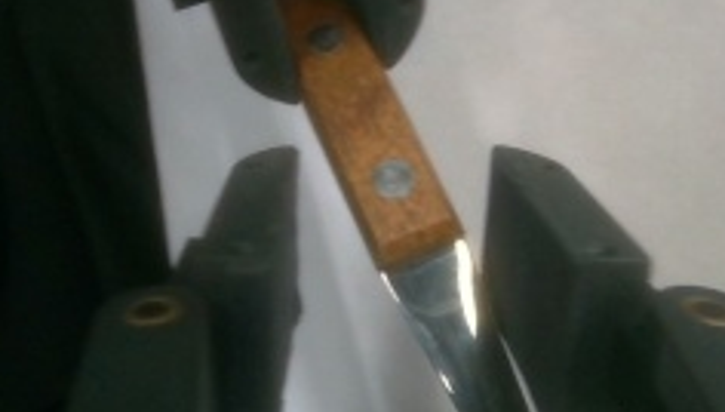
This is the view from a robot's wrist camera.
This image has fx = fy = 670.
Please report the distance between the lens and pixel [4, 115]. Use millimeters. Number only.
195
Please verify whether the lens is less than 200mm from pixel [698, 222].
Yes
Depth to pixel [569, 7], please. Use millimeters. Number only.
165
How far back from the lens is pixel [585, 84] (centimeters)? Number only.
16
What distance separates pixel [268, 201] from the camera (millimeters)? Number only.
83
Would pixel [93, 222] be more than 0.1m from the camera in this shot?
Yes
